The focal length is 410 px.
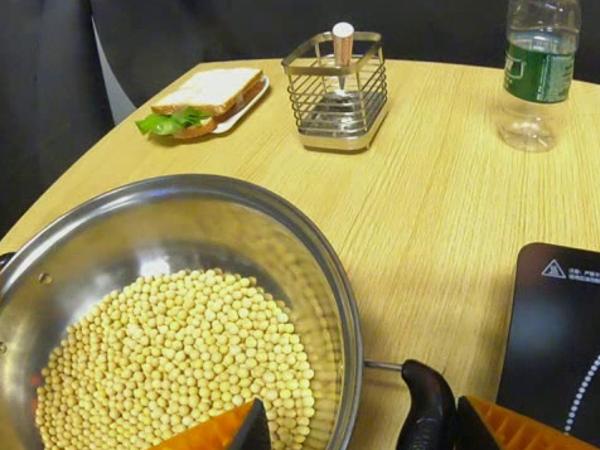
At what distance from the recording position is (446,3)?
452 millimetres

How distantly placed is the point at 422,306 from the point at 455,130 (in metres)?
0.24

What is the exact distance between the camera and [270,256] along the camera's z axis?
0.812ft

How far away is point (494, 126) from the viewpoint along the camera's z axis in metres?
0.39

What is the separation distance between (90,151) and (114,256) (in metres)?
0.34

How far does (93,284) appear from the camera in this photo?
27.6 centimetres

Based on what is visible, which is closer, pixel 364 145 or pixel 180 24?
pixel 364 145

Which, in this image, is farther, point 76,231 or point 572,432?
point 76,231

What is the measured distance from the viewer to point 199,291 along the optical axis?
10.74 inches

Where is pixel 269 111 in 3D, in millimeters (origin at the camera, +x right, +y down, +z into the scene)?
(-43, -165, 505)

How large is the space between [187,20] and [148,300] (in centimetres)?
62.8

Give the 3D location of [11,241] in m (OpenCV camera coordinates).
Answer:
(-0.366, 0.020, 0.412)

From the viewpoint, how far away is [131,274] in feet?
0.93

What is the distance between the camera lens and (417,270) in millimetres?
282

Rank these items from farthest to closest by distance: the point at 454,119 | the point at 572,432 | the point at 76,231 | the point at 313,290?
1. the point at 454,119
2. the point at 76,231
3. the point at 313,290
4. the point at 572,432

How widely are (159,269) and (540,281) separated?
0.26 meters

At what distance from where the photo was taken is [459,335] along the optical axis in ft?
0.77

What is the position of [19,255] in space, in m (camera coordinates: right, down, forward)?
(-0.204, 0.023, 0.239)

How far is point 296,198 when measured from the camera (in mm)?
372

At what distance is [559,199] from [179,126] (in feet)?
1.35

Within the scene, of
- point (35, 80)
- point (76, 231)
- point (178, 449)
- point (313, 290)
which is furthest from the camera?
point (35, 80)

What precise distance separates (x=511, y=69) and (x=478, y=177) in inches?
4.72

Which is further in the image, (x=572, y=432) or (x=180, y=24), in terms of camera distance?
(x=180, y=24)
